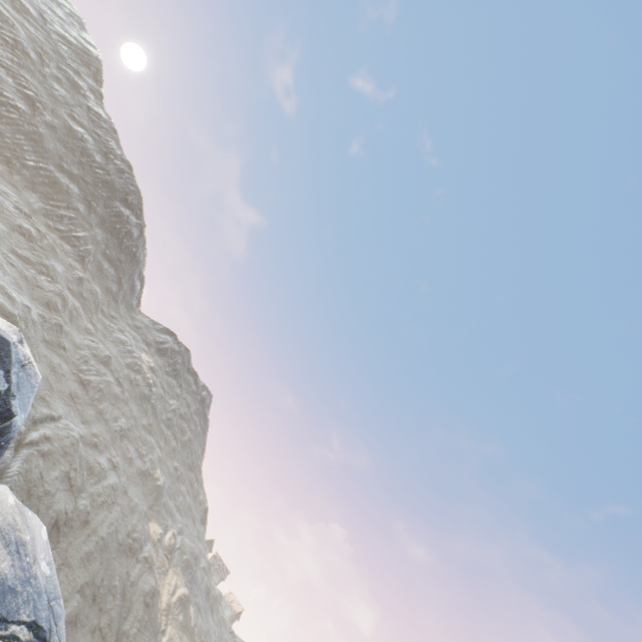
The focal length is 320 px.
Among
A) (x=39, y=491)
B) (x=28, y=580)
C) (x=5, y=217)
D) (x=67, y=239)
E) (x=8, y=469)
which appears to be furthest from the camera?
(x=67, y=239)

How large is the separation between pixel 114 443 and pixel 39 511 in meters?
23.7

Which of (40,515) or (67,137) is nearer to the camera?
(40,515)

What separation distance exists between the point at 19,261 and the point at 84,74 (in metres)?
64.1

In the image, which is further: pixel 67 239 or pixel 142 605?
pixel 67 239

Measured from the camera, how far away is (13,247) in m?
42.5

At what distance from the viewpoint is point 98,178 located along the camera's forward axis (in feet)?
240

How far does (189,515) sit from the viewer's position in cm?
7200

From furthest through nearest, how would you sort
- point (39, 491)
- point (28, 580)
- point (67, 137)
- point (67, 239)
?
point (67, 137), point (67, 239), point (39, 491), point (28, 580)

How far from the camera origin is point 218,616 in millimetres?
62500

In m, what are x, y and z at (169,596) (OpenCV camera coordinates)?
(-20.77, 37.64, 43.88)

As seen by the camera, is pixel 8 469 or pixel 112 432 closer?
pixel 8 469

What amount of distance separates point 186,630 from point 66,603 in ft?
92.2

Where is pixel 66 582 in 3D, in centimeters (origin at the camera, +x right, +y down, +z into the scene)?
(-2036, 2092, 2570)

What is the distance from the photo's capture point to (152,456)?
6050 centimetres

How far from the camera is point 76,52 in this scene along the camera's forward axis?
75.6 meters

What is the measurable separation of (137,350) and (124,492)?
41.4m

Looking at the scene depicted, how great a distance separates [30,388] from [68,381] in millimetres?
34726

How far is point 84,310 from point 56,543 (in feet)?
145

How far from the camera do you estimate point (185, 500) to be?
72.9 metres

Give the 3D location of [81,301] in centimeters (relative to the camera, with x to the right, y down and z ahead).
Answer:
(-4386, -359, 5884)

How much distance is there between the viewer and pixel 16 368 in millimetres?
13195

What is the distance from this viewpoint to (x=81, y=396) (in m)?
43.8
